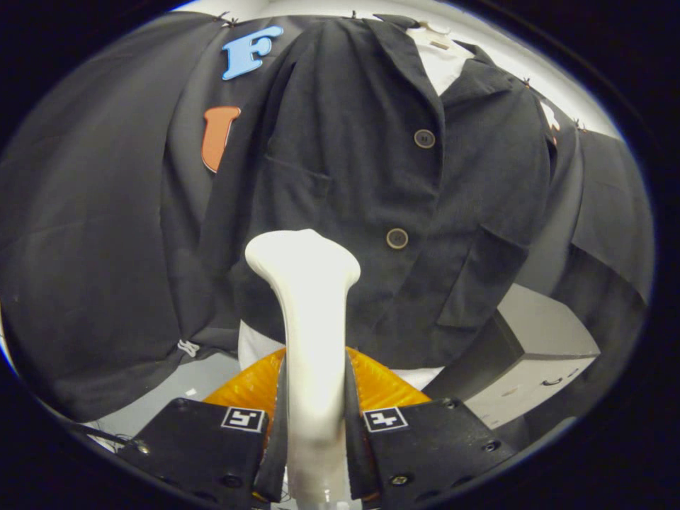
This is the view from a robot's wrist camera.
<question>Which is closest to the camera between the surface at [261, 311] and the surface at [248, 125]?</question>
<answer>the surface at [248, 125]</answer>
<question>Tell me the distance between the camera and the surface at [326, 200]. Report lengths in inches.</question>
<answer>8.6in</answer>
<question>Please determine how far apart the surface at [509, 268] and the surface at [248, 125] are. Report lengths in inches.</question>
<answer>14.5in</answer>
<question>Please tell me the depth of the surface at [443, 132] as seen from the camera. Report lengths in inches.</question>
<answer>7.0in</answer>
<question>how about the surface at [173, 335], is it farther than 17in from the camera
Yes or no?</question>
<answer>yes</answer>
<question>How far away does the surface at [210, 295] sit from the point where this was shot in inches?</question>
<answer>36.8in</answer>
